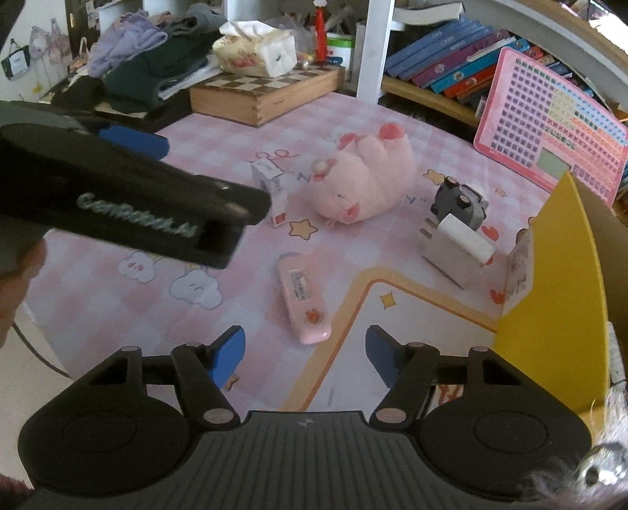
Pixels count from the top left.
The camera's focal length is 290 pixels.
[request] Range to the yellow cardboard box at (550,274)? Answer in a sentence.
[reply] Its depth is about 152 mm.
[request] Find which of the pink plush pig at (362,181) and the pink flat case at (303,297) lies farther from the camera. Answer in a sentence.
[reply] It would be the pink plush pig.
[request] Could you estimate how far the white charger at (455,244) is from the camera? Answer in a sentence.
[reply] I'd estimate 216 mm.
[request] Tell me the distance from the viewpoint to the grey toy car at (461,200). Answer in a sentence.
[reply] I'd say 244 mm.
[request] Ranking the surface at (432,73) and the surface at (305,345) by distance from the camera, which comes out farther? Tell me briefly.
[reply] Probably the surface at (432,73).
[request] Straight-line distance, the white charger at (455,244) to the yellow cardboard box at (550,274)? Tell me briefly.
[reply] roughly 84 mm
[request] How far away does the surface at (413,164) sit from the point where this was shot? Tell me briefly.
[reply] Somewhere near 242 mm.
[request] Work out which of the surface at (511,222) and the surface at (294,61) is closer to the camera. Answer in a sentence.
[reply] The surface at (511,222) is the nearer one.
